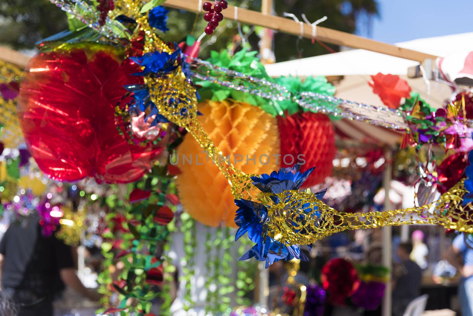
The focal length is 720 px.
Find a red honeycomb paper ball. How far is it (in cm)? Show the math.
Pixel: (80, 115)
Edge pixels: (53, 51), (108, 182)
Span in the image = √((108 − 53)² + (182 − 51)²) = 142 px
Physical span ≈ 27.7 cm
Depth = focal length × physical span / span in the image = 720 × 27.7 / 142 = 140.5 cm
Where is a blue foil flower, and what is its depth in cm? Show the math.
Pixel: (260, 217)
Edge pixels: (257, 259), (284, 168)
Span in the image = √((284 − 257)² + (259 − 168)²) = 95 px
Physical span ≈ 15.9 cm
Depth = focal length × physical span / span in the image = 720 × 15.9 / 95 = 120.5 cm
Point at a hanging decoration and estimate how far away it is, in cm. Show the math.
Pixel: (233, 142)
Edge pixels: (203, 222), (254, 52)
Span in the image = √((254 − 203)² + (222 − 52)²) = 177 px
Physical span ≈ 37.8 cm
Depth = focal length × physical span / span in the image = 720 × 37.8 / 177 = 153.8 cm
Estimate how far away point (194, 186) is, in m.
1.55
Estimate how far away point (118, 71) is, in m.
1.43
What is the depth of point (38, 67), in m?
1.41
